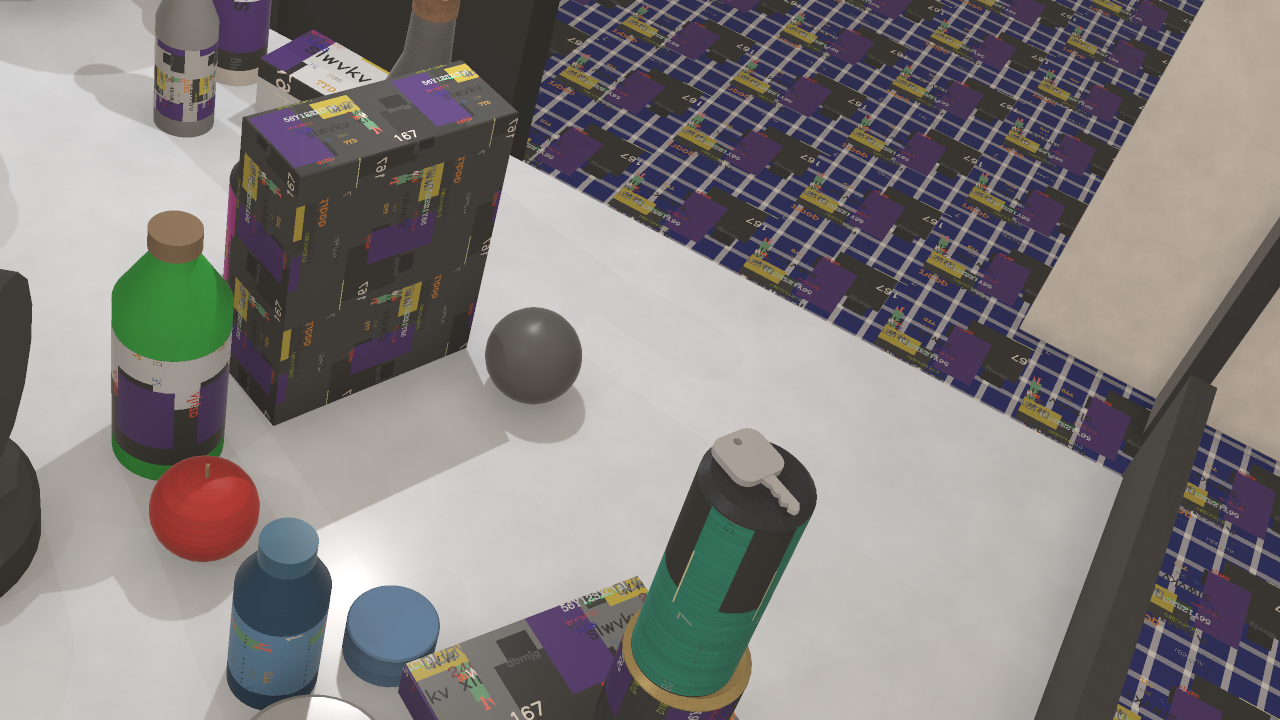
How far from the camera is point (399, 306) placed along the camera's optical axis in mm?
978

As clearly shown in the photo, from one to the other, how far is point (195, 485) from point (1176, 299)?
6.335 feet

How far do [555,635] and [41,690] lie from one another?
0.281 m

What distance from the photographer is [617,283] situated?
1.157 metres

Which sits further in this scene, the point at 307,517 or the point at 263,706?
the point at 307,517

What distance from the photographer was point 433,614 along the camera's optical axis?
2.836 feet

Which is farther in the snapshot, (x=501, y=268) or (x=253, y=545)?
(x=501, y=268)

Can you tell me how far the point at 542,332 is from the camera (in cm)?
100.0

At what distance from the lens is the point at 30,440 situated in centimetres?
91.8

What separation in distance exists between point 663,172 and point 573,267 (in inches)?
60.35

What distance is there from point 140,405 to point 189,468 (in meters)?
0.051

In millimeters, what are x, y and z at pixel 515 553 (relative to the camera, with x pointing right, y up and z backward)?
(-79, -122, -945)

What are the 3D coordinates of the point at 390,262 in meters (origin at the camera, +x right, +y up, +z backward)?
(-0.157, 0.061, -0.940)

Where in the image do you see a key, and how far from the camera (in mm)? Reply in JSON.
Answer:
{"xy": [753, 463], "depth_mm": 642}

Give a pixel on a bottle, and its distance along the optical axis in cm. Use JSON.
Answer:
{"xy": [169, 351], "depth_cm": 84.4}

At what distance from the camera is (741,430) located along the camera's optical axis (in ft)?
2.150

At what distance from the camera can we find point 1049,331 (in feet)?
8.391

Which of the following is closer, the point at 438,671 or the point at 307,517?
the point at 438,671

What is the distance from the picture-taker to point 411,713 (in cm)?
84.4
